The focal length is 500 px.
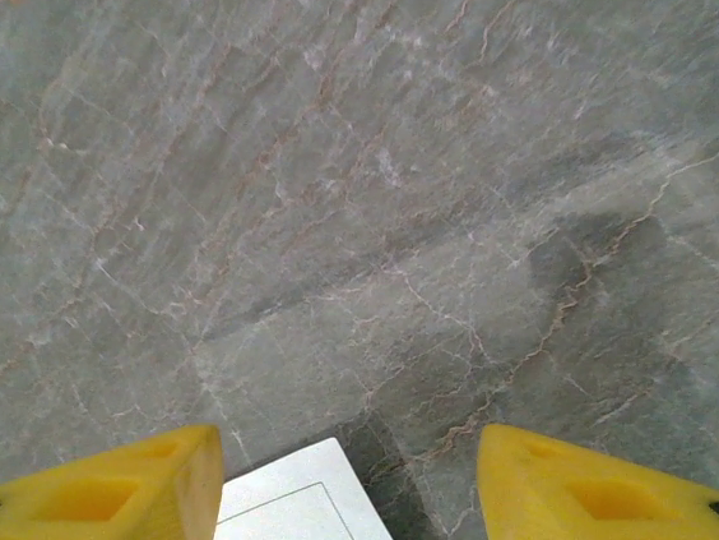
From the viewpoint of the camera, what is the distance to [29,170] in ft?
0.60

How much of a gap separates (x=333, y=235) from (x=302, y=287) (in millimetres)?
17

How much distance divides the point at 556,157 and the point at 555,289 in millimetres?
29

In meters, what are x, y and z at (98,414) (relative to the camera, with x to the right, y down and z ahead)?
(-0.090, 0.050, 0.171)

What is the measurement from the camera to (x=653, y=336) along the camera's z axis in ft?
0.34

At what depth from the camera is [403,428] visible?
0.13 meters

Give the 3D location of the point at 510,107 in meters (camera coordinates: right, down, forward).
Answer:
(0.035, -0.037, 0.114)

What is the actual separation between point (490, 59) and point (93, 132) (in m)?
0.13

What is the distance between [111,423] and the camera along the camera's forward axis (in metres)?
0.17

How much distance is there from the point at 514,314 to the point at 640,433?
35 millimetres

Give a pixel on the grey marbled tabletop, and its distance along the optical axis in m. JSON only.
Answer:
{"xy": [344, 188], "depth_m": 0.131}

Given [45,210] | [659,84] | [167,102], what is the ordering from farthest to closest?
[45,210] > [167,102] > [659,84]

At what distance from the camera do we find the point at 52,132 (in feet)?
0.58

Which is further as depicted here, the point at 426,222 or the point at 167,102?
the point at 167,102

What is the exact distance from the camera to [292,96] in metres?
0.14

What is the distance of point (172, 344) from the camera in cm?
15.6

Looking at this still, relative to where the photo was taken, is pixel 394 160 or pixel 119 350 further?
pixel 119 350

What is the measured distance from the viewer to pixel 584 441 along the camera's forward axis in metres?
0.11
